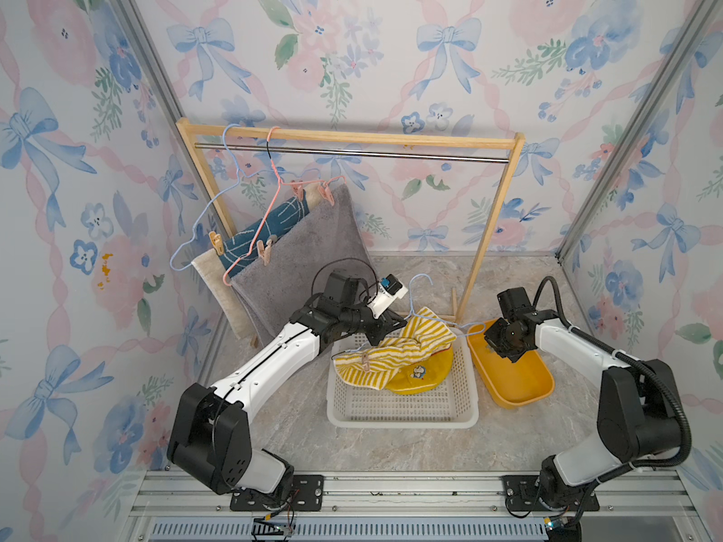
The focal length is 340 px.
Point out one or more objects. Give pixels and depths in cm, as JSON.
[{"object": "orange clothespin", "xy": [216, 239], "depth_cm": 66.6}, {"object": "wooden clothes rack frame", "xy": [187, 128], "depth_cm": 60.3}, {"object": "pink wire hanger", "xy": [251, 252], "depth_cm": 65.5}, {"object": "dark teal patterned towel", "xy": [239, 247], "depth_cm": 73.1}, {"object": "beige towel", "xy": [211, 267], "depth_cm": 71.3}, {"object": "grey terry towel", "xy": [329, 239], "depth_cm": 85.0}]
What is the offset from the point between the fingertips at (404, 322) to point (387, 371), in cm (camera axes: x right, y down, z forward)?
-3.8, 13.4, 7.1
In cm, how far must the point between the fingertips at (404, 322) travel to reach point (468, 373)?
21.5
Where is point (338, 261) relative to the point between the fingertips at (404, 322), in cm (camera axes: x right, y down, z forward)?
-13.8, -13.2, -13.6
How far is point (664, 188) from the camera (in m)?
0.833
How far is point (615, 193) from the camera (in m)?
0.999
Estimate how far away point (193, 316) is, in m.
0.976
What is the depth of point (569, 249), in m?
1.218
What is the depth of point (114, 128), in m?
0.680
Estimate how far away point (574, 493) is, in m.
0.694
